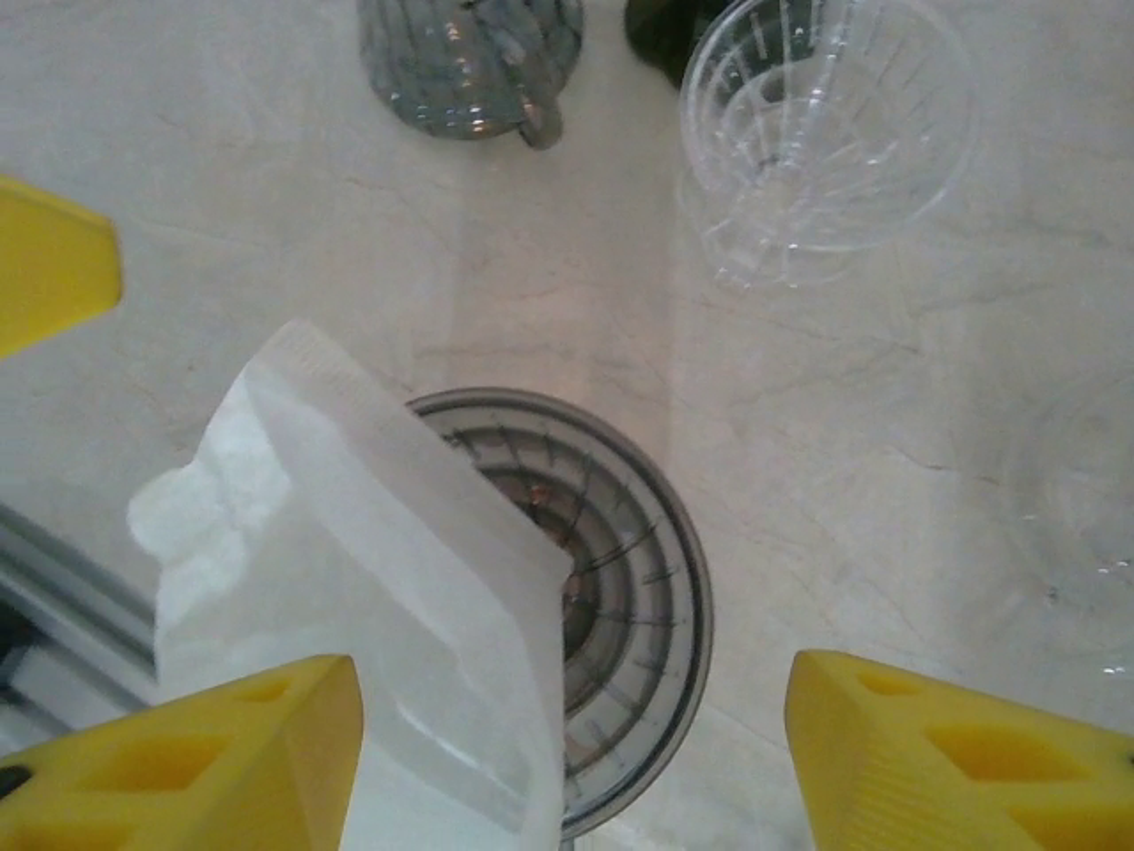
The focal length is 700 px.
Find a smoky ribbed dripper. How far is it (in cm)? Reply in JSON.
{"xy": [629, 585], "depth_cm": 18.4}
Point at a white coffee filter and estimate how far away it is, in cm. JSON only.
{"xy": [353, 585], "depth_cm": 13.9}
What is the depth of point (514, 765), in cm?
13.5
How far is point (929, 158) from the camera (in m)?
0.321
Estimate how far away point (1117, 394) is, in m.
0.309
